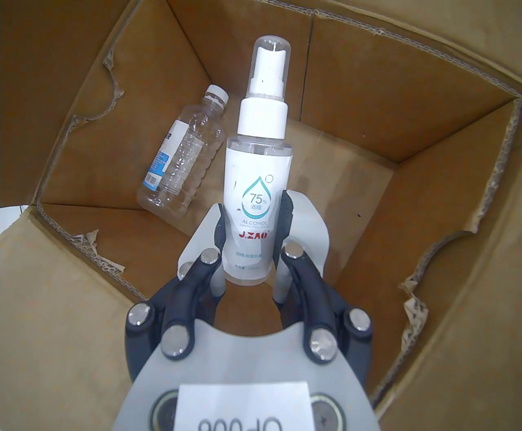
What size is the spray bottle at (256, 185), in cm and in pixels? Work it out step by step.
Actual size ≈ 14.4 cm
Edges: (249, 284), (267, 36)
Size in pixels = √((267 − 249)² + (284 − 36)²) = 249 px
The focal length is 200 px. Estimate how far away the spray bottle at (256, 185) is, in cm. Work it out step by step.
Depth = focal length × actual size / size in pixels = 200 × 14.4 / 249 = 11.6 cm
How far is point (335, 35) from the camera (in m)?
0.136
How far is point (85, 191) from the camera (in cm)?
19.6
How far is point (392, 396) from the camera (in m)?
0.103
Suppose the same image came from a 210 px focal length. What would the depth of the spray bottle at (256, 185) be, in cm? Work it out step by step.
Depth = focal length × actual size / size in pixels = 210 × 14.4 / 249 = 12.1 cm
